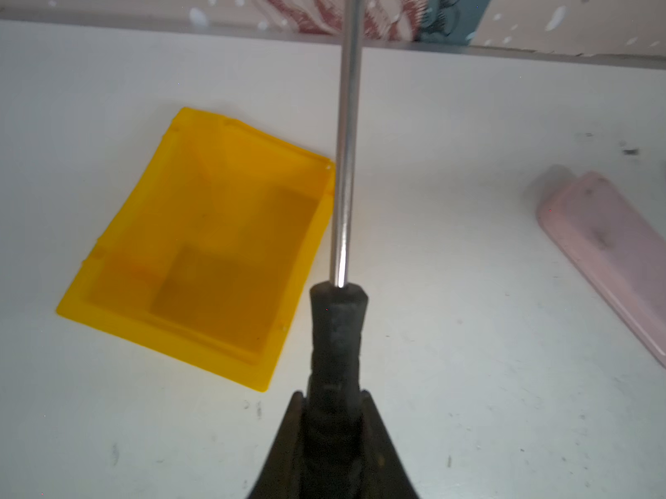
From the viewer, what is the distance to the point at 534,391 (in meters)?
0.259

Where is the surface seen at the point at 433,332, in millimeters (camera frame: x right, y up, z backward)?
(92, -71, -259)

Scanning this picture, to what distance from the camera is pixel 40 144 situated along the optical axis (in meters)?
0.245

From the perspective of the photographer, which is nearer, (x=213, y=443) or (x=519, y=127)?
(x=213, y=443)

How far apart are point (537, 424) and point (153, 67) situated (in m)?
0.490

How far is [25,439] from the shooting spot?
0.619 feet

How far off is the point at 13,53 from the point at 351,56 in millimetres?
397

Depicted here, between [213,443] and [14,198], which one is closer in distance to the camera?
[213,443]

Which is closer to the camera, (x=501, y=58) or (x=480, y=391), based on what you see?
(x=480, y=391)

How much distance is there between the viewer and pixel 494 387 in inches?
10.00

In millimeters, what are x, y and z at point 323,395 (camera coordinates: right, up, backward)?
(-3, -35, -73)

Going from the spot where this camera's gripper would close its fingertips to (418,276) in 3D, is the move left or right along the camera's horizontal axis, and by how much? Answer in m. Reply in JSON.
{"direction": "right", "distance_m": 0.084}

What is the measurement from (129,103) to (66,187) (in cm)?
9.5

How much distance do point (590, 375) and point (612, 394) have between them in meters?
0.024

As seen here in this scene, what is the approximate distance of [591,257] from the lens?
0.285 metres

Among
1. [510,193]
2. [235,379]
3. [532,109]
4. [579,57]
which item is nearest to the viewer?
[235,379]

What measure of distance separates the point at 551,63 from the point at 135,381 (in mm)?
601

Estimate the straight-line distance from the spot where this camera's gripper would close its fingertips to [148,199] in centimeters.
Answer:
16.1

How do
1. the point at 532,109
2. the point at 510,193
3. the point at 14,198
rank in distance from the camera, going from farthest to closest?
1. the point at 532,109
2. the point at 510,193
3. the point at 14,198

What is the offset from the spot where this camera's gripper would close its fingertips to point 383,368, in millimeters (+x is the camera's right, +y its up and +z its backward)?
(45, -46, -147)

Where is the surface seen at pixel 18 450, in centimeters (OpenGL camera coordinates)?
(-21.1, -12.6, -18.7)

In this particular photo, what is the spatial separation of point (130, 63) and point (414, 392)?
0.407 meters

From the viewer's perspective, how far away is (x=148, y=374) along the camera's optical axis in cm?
21.1

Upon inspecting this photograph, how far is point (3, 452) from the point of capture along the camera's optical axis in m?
0.185

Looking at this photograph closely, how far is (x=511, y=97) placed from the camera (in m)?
0.364

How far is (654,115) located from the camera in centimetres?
40.2

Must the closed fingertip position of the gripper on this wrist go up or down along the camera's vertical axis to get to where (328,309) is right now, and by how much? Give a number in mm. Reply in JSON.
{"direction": "up", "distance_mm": 35}
